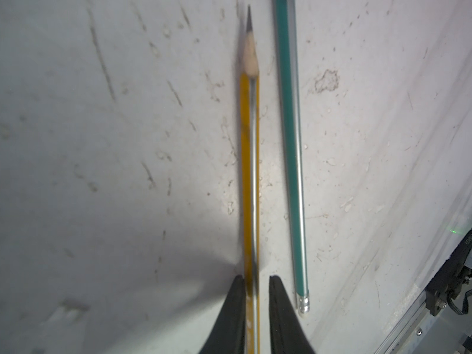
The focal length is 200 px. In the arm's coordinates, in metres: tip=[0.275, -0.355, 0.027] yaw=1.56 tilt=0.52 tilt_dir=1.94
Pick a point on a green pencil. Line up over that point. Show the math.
Green pencil: pixel (292, 153)
Spot straight below the gripper: (261, 287)
Offset right in the image ≈ 0.017 m
Offset up in the image ≈ 0.059 m
Image right, in the arm's axes = (cos(yaw), sin(yaw)) = (cos(1.56), sin(1.56)) = (0.011, 1.000)
Image up, in the arm's axes = (-sin(yaw), cos(yaw)) = (-1.000, 0.011)
Move = offset right · image right + offset up · image up = 0.017 · (0.011, 1.000) + 0.059 · (-1.000, 0.011) = (-0.059, 0.018) m
Goal = tip + move = (0.275, -0.355) + (-0.059, 0.018) = (0.216, -0.337) m
Distance to move = √((-0.059)² + 0.018²) = 0.062 m
Lined up already (within 0.02 m)? 0.062 ≥ 0.02, so no
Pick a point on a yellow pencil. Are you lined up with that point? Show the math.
Yellow pencil: pixel (250, 168)
Spot straight below the gripper: (261, 287)
Offset right in the image ≈ -0.003 m
Offset up in the image ≈ 0.054 m
Image right, in the arm's axes = (cos(yaw), sin(yaw)) = (cos(1.56), sin(1.56)) = (0.011, 1.000)
Image up, in the arm's axes = (-sin(yaw), cos(yaw)) = (-1.000, 0.011)
Move = offset right · image right + offset up · image up = -0.003 · (0.011, 1.000) + 0.054 · (-1.000, 0.011) = (-0.054, -0.002) m
Goal = tip + move = (0.275, -0.355) + (-0.054, -0.002) = (0.221, -0.357) m
Distance to move = √((-0.054)² + (-0.002)²) = 0.054 m
Lined up (within 0.02 m)? 0.054 ≥ 0.02, so no
